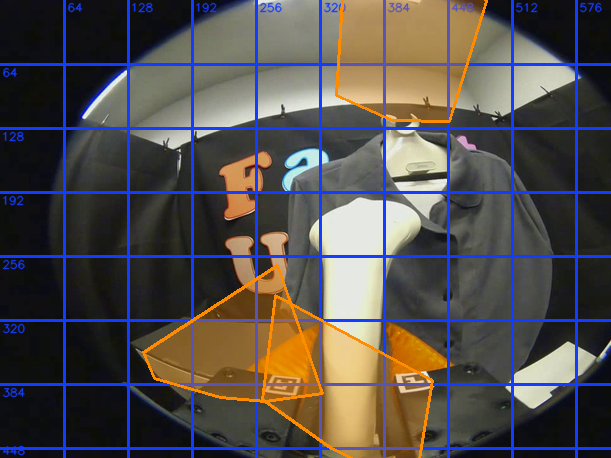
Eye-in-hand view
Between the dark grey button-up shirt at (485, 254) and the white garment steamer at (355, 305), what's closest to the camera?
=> white garment steamer
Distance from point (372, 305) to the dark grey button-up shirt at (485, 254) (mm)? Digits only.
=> 249
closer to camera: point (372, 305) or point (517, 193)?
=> point (372, 305)
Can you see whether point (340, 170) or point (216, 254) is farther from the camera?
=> point (216, 254)
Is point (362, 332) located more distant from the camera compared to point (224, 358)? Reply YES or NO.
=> NO
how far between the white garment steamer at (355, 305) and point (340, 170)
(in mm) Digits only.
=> 253
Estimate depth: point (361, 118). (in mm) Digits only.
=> 925
